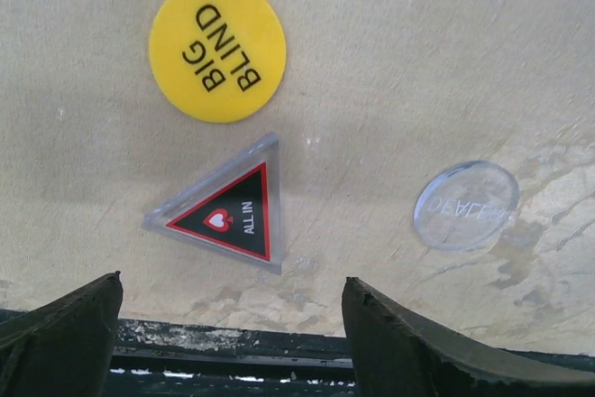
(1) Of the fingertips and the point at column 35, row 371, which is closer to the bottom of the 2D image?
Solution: the point at column 35, row 371
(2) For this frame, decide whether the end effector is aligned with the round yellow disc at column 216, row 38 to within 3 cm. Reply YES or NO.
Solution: NO
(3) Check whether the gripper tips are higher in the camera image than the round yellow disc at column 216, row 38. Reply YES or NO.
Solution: NO
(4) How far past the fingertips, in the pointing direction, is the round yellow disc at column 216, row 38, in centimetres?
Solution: 6
